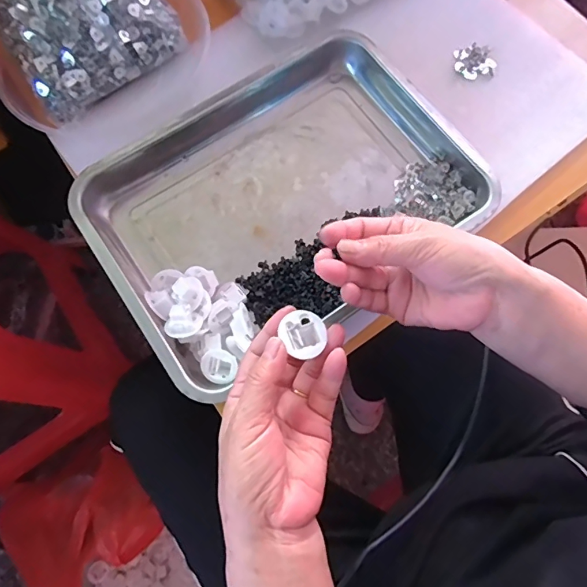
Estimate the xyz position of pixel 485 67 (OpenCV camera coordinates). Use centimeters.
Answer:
(22.7, -26.8, 51.3)

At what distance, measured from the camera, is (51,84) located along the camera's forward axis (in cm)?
46.6

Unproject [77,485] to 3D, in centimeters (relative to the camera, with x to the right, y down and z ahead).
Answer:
(-40.3, 35.9, 80.8)

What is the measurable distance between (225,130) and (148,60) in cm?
12.5

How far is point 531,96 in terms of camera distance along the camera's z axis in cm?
50.5

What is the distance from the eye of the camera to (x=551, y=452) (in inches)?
16.44

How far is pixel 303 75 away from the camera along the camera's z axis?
1.634 ft

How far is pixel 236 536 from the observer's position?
0.261 m

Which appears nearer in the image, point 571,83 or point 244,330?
point 244,330

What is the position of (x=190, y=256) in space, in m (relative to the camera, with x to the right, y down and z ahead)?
(-0.108, -0.038, 0.452)

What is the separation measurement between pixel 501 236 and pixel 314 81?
28.2cm

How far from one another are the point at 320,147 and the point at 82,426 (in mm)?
643

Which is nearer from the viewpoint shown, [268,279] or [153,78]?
[268,279]

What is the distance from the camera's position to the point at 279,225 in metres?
0.462

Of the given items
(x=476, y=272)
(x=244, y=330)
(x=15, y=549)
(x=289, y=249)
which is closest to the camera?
(x=476, y=272)

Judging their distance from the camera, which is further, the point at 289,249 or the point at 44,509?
the point at 44,509

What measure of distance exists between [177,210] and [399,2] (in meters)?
0.382

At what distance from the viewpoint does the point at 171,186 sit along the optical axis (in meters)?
0.478

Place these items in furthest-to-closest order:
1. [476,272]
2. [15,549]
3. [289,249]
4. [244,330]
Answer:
[15,549] → [289,249] → [244,330] → [476,272]

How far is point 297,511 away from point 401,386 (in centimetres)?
30.0

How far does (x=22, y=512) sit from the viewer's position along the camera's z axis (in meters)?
0.815

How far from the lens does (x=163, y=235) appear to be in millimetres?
456

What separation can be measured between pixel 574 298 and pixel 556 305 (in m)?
0.017
